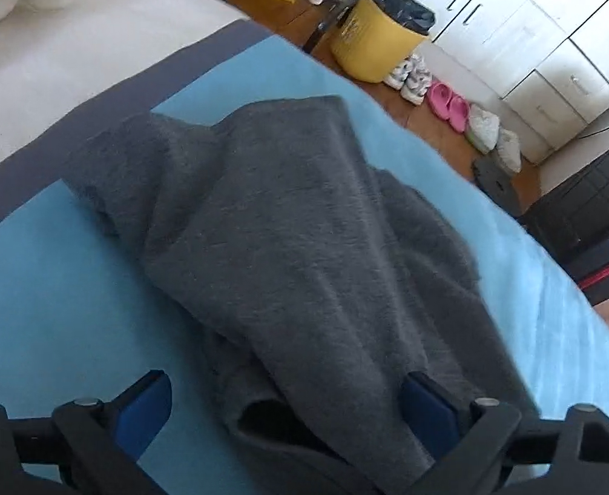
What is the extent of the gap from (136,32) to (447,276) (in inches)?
9.83

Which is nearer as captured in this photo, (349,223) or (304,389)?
(304,389)

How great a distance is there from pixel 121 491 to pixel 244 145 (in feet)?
0.54

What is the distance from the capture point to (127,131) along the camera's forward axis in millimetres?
199

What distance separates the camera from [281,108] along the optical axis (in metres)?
0.23

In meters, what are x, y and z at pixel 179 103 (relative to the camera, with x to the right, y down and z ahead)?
(-0.072, -0.085, 0.251)

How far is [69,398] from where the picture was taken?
149mm

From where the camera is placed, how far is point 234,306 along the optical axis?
14.9cm

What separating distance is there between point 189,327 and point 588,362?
354 mm

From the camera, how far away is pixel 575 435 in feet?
0.25

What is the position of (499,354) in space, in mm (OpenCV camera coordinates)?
(99, 52, 210)

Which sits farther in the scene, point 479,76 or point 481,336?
point 479,76

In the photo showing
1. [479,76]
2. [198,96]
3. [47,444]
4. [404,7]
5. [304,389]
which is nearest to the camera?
[47,444]

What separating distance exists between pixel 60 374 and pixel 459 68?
166.1 cm

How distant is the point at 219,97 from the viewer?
26.8 centimetres

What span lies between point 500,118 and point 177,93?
1.66 m

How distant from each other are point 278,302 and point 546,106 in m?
1.77

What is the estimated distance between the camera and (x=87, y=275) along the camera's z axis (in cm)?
17.7

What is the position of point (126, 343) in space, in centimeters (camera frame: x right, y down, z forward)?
(-7.3, 3.8, 17.2)

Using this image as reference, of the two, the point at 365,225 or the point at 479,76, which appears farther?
the point at 479,76

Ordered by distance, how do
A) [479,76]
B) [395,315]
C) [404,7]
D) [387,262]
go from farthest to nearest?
[479,76] → [404,7] → [387,262] → [395,315]

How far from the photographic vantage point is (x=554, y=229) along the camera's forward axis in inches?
45.21

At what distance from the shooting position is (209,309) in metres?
0.15
